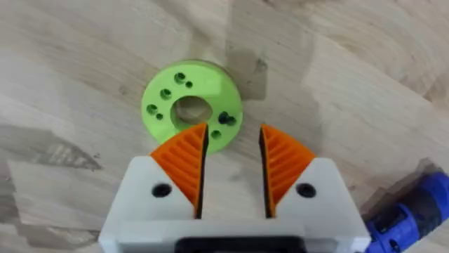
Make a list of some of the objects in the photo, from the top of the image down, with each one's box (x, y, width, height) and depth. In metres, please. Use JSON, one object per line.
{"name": "green plastic ring", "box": [141, 60, 102, 93], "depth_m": 0.209}
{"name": "blue power tool", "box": [366, 172, 83, 81], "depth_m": 0.258}

